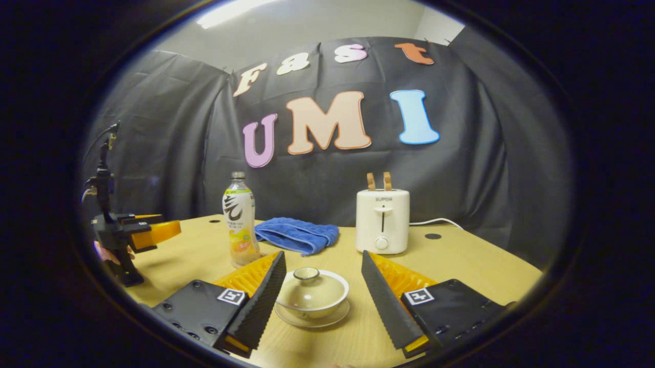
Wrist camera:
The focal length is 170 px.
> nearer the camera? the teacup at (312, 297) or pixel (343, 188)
the teacup at (312, 297)
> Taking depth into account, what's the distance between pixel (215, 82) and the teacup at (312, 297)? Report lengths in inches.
65.9in
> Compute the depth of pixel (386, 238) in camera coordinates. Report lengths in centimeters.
36.4cm
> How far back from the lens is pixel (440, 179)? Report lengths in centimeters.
57.4cm
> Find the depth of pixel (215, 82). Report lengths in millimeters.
870mm
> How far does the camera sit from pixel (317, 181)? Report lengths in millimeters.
782mm
